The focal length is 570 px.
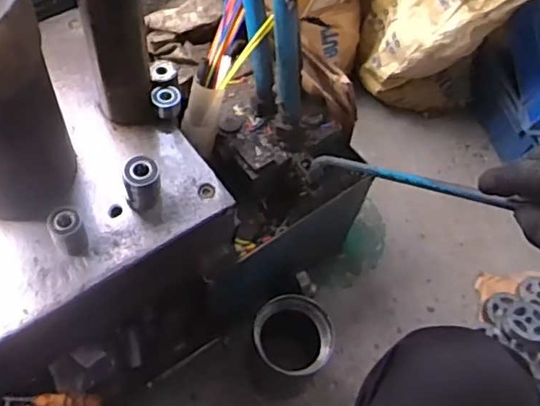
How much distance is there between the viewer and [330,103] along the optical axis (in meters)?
0.904

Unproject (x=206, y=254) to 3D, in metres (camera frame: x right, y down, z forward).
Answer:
(-0.078, 0.064, 0.700)

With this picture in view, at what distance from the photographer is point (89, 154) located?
0.661 metres

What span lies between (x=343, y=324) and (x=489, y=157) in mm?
554

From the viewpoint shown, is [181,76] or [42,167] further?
[181,76]

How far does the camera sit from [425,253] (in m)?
1.147

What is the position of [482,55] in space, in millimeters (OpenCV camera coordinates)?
(464, -325, 1288)

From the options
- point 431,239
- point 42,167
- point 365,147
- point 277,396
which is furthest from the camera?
point 365,147

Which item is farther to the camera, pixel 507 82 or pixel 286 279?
pixel 507 82

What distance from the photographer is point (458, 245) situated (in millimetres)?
1131

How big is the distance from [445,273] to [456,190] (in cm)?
62.0

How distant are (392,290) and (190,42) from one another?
0.605 metres

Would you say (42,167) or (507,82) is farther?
(507,82)

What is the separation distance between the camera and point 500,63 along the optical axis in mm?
1237

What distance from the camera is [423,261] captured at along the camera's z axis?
1143mm

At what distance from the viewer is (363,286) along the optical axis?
112.1 cm

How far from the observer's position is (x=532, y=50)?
1128 millimetres

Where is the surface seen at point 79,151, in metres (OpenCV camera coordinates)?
(-0.228, -0.062, 0.664)

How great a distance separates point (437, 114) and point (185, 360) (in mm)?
779

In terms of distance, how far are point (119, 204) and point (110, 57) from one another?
162mm

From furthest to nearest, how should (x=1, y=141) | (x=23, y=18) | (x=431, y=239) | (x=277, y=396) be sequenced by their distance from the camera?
(x=431, y=239), (x=277, y=396), (x=1, y=141), (x=23, y=18)

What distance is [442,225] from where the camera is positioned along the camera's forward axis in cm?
115.1

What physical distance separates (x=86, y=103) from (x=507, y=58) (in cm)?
90.1
